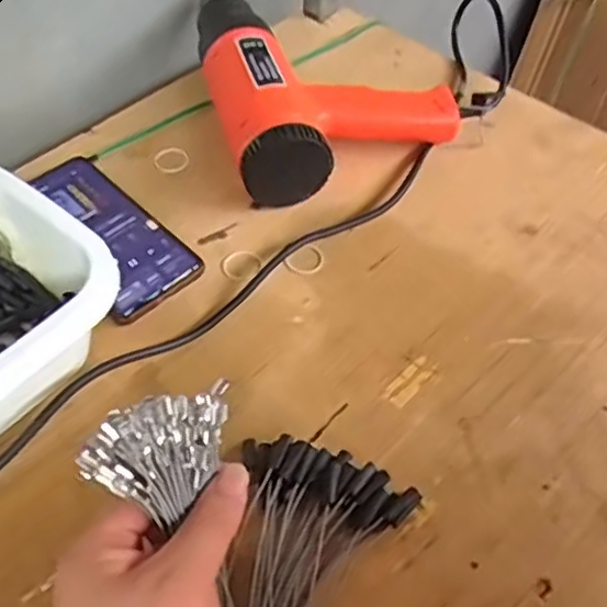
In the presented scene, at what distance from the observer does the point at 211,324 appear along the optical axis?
1.670ft

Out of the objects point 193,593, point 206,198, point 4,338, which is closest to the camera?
point 193,593

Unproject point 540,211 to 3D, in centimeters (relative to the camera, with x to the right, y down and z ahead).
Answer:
(18.8, -7.3, 57.4)

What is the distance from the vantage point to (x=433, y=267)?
1.780ft

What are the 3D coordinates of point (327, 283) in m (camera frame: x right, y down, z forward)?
(0.018, -0.014, 0.525)

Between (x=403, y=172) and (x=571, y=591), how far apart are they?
1.125 ft

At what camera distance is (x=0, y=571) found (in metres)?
0.396

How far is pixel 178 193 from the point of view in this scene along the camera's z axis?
23.19 inches

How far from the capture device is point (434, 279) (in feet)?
1.739

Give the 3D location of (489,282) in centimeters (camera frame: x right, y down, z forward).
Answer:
(13.5, -1.5, 52.9)

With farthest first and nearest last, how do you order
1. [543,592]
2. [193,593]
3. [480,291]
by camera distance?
[480,291], [543,592], [193,593]

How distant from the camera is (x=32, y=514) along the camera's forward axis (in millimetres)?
417

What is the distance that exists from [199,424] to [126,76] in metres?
0.476

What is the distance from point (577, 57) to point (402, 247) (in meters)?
0.995

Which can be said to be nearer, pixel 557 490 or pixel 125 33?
pixel 557 490

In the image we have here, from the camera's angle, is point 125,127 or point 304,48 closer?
point 125,127

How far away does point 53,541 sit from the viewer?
408 mm

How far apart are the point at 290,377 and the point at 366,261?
0.119 m

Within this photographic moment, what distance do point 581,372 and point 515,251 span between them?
4.42 inches

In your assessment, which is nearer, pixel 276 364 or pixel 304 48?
pixel 276 364

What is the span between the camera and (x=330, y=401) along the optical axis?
46.0cm

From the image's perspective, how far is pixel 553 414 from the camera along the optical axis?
0.454m

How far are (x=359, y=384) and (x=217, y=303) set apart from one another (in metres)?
0.121
